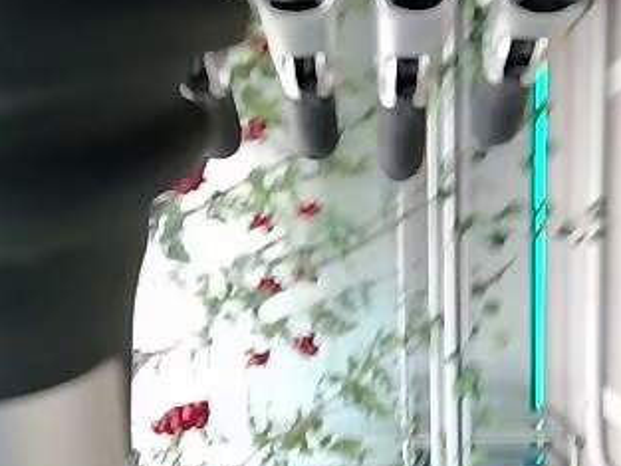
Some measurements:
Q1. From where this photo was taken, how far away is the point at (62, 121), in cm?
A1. Roughly 6.5 cm

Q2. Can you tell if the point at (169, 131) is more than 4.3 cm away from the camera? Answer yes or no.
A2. Yes

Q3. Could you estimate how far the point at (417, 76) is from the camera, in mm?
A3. Roughly 165 mm

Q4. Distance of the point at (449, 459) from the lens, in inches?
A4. Roughly 32.5 in

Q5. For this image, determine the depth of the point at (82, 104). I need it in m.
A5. Roughly 0.066 m

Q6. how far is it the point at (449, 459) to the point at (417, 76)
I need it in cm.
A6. Roughly 76.6 cm

